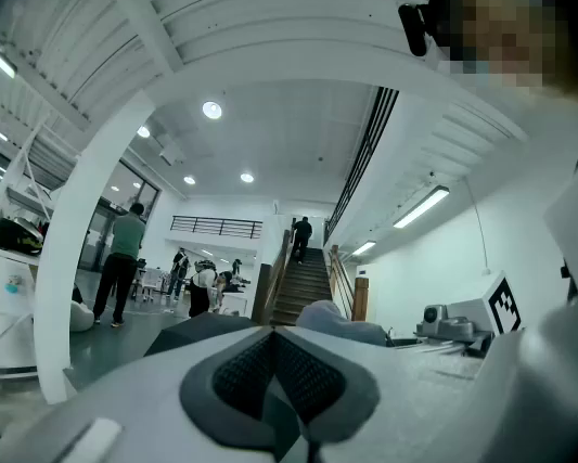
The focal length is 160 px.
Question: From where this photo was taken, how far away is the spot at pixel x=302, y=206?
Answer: ~715 cm

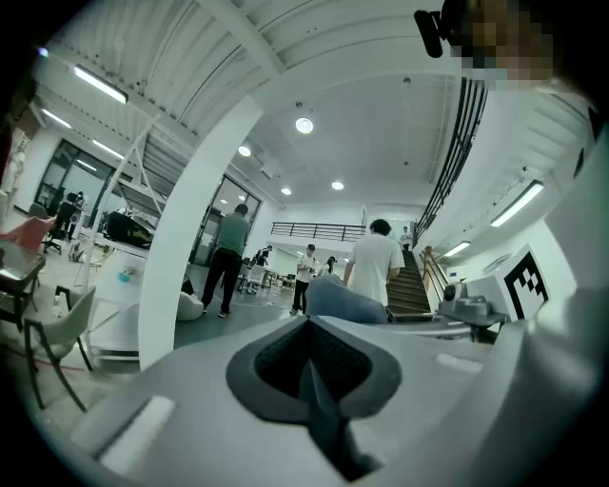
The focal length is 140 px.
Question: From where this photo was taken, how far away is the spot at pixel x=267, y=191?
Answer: ~751 cm

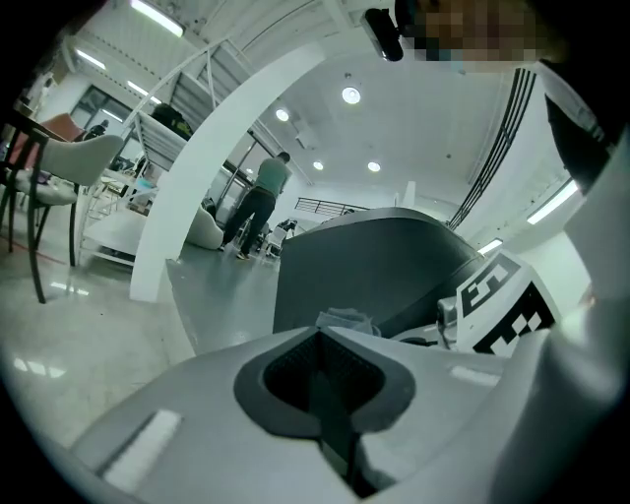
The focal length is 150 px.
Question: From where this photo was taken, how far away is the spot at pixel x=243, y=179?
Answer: ~564 cm

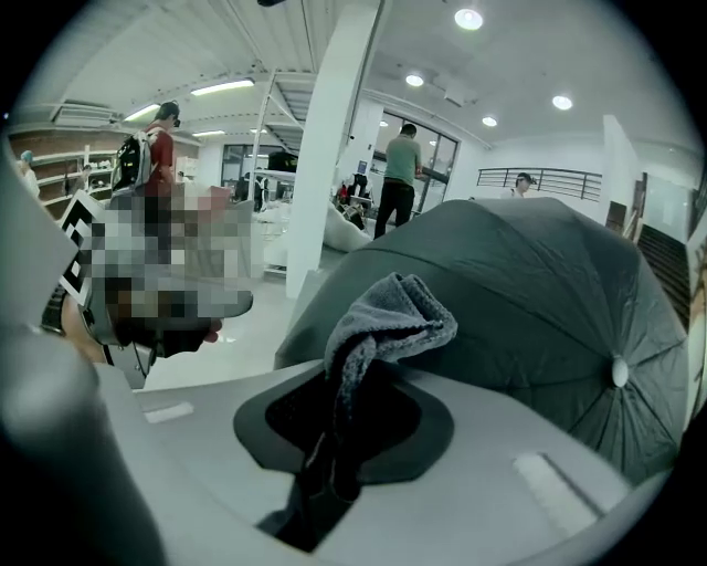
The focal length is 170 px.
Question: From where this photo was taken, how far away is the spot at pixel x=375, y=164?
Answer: ~548 cm

